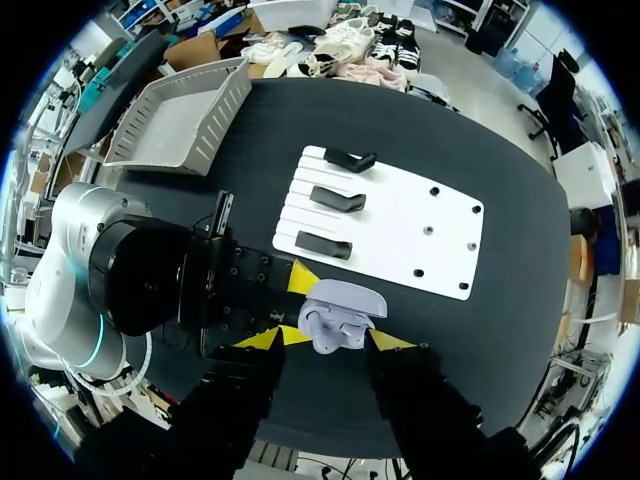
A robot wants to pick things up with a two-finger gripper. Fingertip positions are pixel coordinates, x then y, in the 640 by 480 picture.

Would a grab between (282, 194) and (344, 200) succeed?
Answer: No

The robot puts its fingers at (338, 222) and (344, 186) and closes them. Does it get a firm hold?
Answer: Yes

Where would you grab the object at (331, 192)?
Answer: [[333, 218], [341, 189]]

